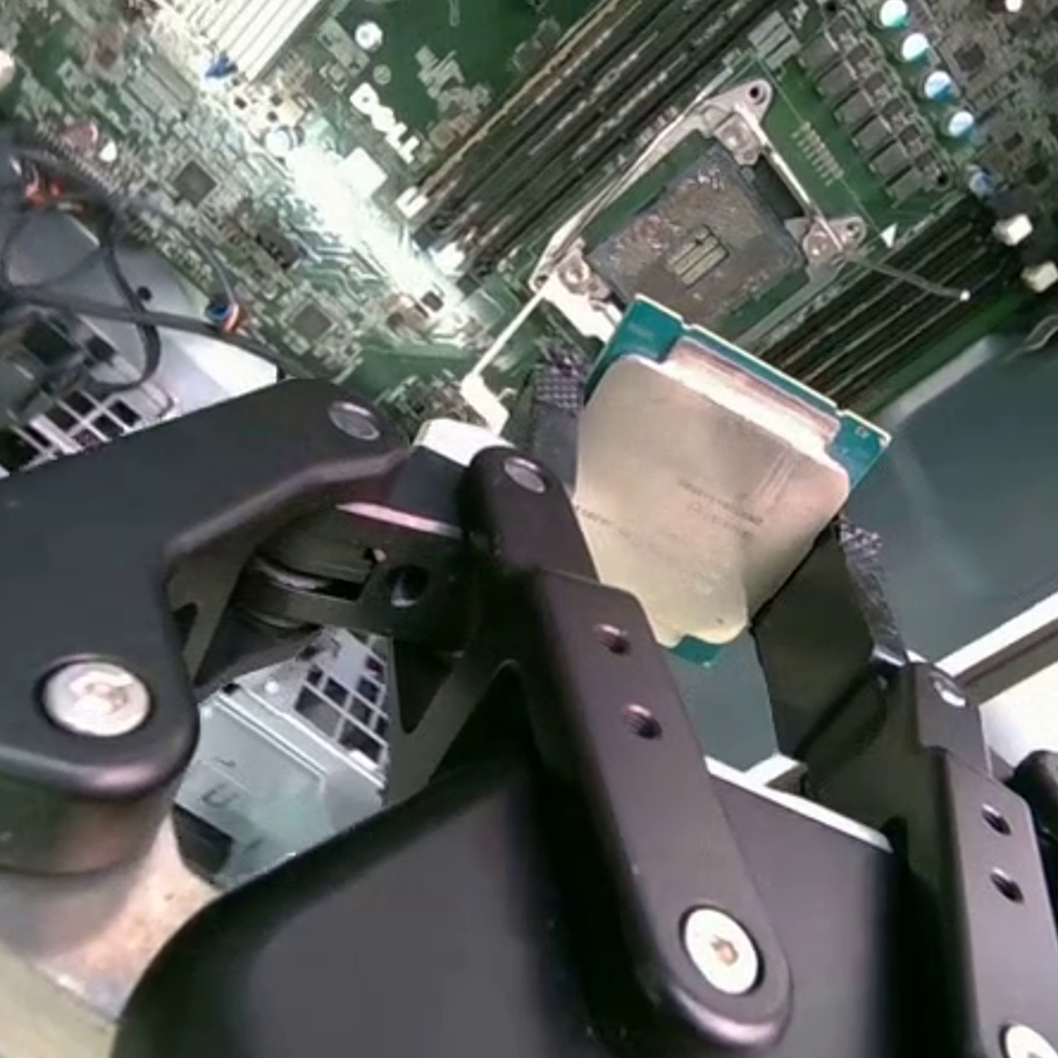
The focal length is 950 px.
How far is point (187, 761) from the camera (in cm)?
6.4
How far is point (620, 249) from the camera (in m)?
0.326
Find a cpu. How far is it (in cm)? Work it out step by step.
Location: (716, 487)
Endpoints: (578, 419), (803, 554)
Apparent span = √((803 − 578)² + (554 − 419)²) = 262 px
Actual span ≈ 4.2 cm
Depth = focal length × actual span / apparent span = 950 × 4.2 / 262 = 15.2 cm
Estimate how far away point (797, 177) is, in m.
0.314
